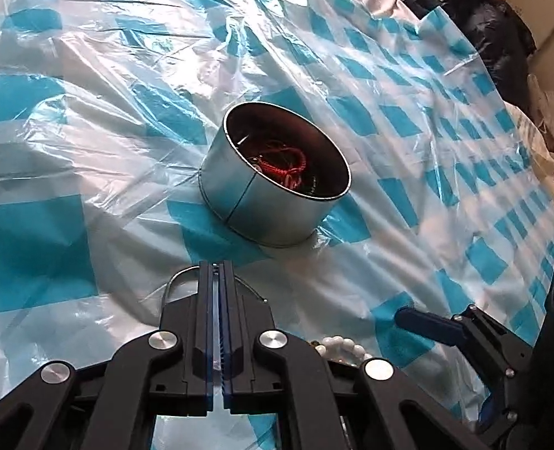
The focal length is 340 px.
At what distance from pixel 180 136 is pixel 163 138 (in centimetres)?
1.5

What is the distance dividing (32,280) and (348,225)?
0.760ft

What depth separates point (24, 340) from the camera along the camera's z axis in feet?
0.410

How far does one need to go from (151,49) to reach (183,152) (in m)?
0.121

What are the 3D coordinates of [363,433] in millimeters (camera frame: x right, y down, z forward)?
(21, 47, 65)

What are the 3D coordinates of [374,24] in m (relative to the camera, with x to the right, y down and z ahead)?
(0.245, -0.441, 0.669)

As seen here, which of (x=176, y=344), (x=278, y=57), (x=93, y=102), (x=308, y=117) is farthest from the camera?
(x=278, y=57)

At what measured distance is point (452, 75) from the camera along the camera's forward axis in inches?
30.00

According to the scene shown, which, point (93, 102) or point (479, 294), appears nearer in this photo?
point (93, 102)

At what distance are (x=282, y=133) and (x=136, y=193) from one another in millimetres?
132

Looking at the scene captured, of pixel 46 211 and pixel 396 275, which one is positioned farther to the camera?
pixel 396 275

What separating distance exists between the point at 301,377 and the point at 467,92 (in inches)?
36.51

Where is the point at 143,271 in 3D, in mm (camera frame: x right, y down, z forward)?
(-69, 26, 171)

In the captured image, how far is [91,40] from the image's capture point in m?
0.221

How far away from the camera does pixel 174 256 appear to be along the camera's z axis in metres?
0.185

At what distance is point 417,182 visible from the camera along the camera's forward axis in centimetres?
37.7

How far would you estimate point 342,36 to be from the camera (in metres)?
0.544

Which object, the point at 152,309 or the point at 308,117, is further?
the point at 308,117

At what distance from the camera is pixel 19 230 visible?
5.46 inches

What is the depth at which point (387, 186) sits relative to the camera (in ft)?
1.110

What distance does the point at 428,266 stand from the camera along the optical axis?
0.973 feet

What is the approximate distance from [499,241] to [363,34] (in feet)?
1.543

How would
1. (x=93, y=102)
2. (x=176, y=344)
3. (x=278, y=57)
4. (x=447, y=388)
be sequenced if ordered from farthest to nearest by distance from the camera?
(x=278, y=57) > (x=447, y=388) > (x=93, y=102) > (x=176, y=344)
